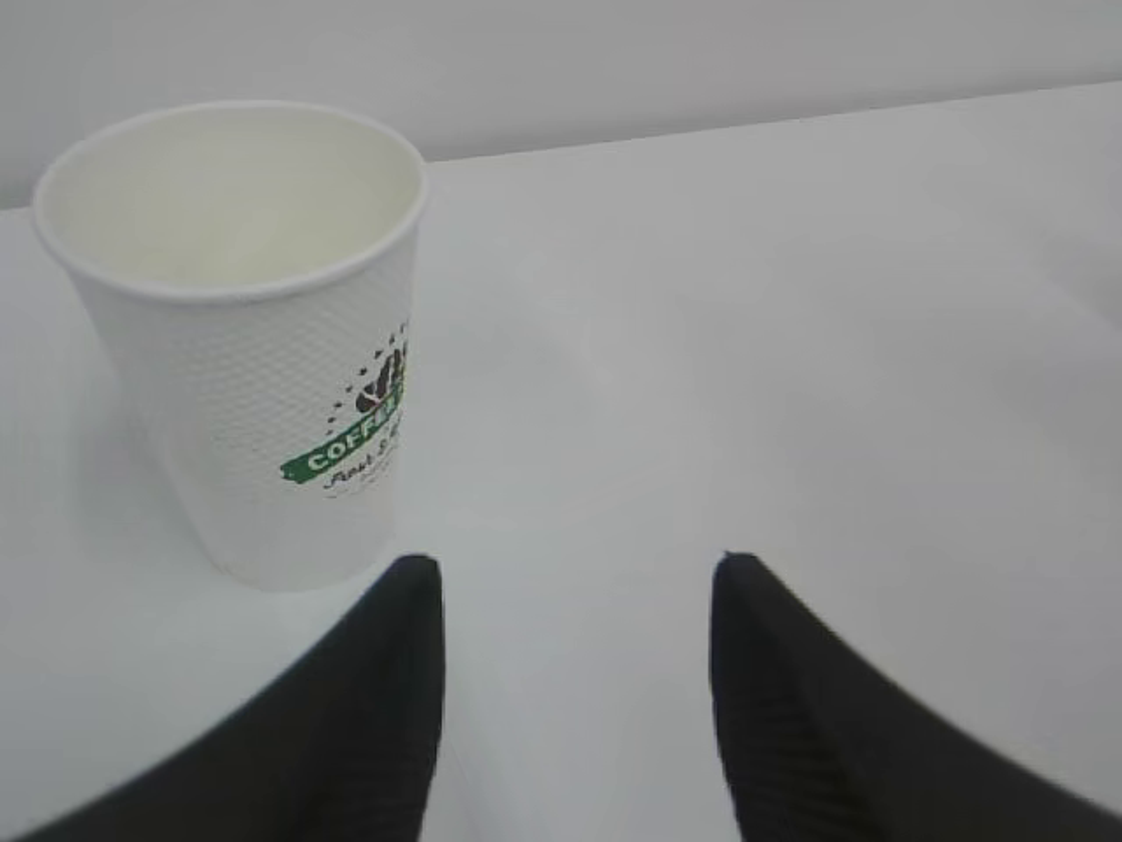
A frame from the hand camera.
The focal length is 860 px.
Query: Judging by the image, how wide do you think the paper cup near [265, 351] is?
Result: 2.8 inches
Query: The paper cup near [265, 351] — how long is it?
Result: 4.4 inches
